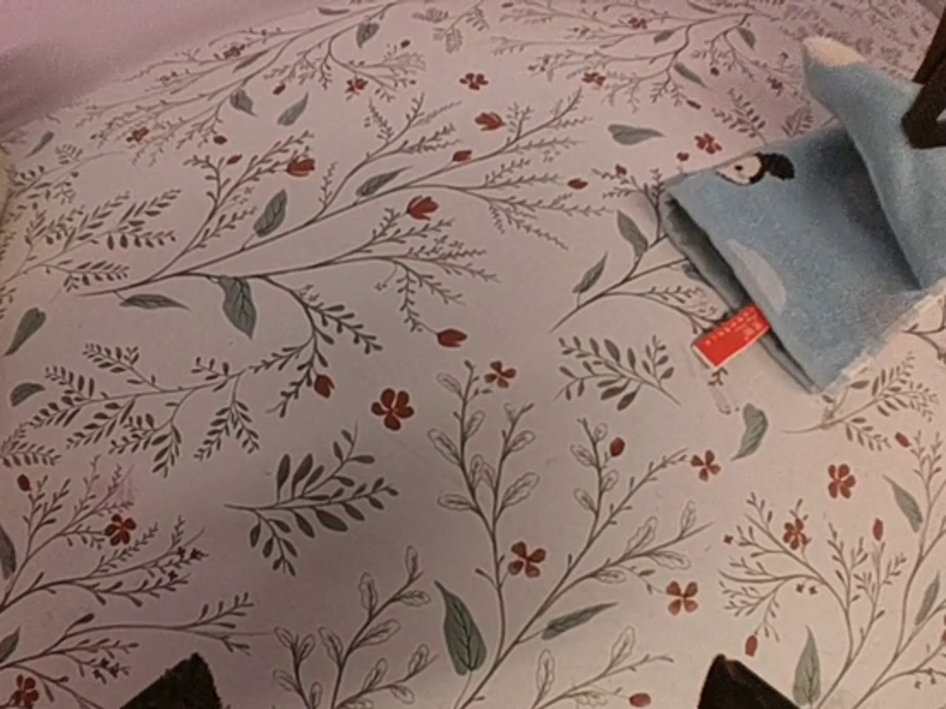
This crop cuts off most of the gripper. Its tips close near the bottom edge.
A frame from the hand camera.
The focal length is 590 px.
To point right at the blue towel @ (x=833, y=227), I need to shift 196mm to the right and 62mm up.
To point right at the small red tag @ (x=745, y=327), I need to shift 130mm to the right and 14mm up.
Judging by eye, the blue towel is 254mm from the camera.
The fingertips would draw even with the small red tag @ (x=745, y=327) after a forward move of 173mm.
